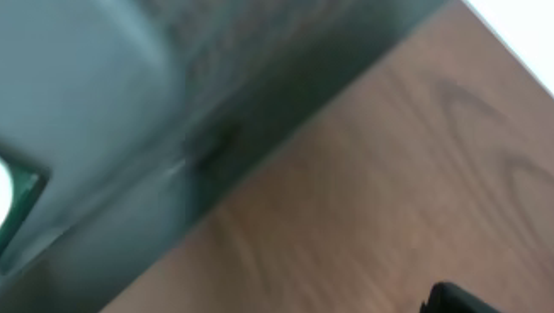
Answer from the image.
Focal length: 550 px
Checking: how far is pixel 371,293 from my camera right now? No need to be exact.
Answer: 450 mm
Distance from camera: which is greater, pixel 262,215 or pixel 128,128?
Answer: pixel 262,215
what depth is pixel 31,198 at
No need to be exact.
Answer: 321 mm
